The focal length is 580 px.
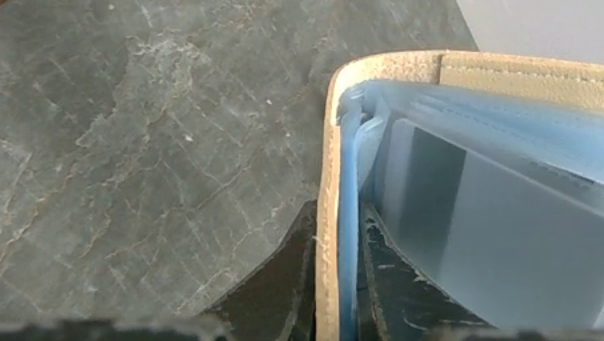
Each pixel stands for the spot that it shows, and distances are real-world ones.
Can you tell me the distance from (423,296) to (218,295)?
0.725 ft

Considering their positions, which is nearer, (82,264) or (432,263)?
(432,263)

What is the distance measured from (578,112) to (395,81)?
3.9cm

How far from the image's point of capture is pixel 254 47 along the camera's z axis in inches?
14.32

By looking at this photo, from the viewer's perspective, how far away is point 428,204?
12.4cm

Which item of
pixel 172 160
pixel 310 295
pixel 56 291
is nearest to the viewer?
pixel 310 295

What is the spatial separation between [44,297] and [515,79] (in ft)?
0.641

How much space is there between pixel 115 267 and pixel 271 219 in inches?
3.99

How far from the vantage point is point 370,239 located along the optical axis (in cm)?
11.3

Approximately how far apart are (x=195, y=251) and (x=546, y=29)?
0.534m

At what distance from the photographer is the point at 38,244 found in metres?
0.235

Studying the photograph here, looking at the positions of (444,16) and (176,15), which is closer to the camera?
(176,15)

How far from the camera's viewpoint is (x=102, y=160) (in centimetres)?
26.5

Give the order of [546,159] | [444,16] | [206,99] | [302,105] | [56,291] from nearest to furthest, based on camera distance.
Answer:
[546,159] → [56,291] → [206,99] → [302,105] → [444,16]

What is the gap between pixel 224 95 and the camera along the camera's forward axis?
0.334 m

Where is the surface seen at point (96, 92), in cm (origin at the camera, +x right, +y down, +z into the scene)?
(-9.4, -3.6, 27.2)

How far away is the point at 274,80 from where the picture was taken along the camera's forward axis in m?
0.369

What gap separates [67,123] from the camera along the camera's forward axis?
0.258m

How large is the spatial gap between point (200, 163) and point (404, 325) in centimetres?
24.3

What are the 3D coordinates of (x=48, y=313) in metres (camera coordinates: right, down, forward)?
(-0.097, 0.055, 0.231)

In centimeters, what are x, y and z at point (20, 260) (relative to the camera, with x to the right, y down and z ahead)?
(-10.7, 3.4, 22.9)

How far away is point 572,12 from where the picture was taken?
626mm
